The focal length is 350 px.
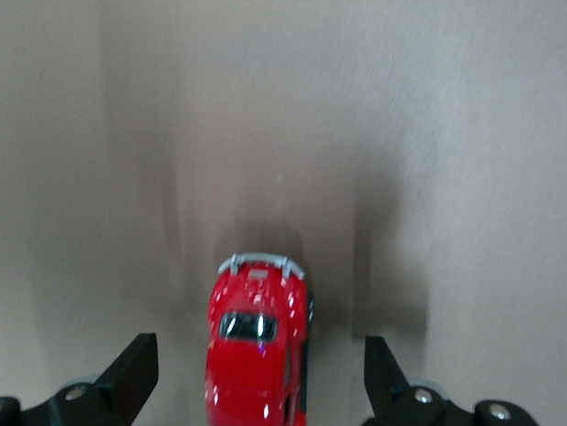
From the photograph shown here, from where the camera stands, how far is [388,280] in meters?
0.160

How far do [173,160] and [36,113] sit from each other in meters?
0.077

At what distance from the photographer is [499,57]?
138 millimetres

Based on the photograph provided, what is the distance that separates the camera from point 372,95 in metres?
0.149

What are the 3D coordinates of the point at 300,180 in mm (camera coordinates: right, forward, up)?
(8, 160, 15)

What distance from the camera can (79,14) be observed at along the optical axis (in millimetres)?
166

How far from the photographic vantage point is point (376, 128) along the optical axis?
0.150 meters

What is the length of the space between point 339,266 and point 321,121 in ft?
0.216

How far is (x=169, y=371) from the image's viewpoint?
0.618 feet

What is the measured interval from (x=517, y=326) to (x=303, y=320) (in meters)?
0.096

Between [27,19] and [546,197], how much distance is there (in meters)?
0.249

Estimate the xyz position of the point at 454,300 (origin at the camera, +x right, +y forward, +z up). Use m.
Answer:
(0.076, 0.156, -0.039)

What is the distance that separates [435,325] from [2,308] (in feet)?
0.768

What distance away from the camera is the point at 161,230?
17.6 cm

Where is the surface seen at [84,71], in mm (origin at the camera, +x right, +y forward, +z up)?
(-96, 170, 68)

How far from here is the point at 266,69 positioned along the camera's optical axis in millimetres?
155

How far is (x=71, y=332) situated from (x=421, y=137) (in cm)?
20.7

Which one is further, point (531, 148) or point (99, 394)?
point (531, 148)

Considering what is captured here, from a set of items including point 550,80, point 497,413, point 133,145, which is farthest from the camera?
point 133,145

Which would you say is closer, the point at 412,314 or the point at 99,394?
the point at 99,394

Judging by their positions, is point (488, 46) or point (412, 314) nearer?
point (488, 46)

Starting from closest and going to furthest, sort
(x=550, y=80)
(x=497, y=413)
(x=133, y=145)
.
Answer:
(x=497, y=413), (x=550, y=80), (x=133, y=145)

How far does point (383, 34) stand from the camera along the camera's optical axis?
0.144 meters
